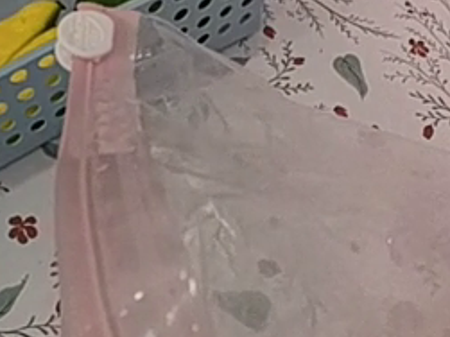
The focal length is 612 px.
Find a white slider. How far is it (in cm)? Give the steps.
Pixel: (86, 33)
Edges: (58, 38), (114, 38)
Span in pixels = 114 - 58 = 56 px
True span: about 1.4 cm
Depth = focal length * true span / span in pixels = 612 * 1.4 / 56 = 15.3 cm
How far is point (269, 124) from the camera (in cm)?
33.1
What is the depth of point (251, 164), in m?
0.322
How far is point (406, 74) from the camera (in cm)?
34.5
